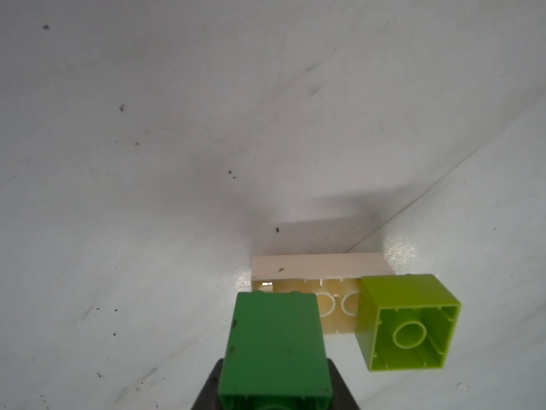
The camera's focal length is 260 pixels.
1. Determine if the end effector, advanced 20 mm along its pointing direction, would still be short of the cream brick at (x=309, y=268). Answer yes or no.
yes
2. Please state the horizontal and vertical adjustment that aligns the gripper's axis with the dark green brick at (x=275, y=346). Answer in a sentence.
The end effector points straight at the dark green brick at (x=275, y=346) after shifting 0 mm to the left and 16 mm up.
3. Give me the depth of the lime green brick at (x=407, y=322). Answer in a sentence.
The lime green brick at (x=407, y=322) sits 100 mm from the camera.
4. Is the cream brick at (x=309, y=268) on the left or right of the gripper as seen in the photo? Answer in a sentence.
To bring the tool in line with the cream brick at (x=309, y=268), nudge it right.
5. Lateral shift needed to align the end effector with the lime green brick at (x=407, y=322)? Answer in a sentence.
Measured sideways from the fingers, the position of the lime green brick at (x=407, y=322) is 50 mm to the right.
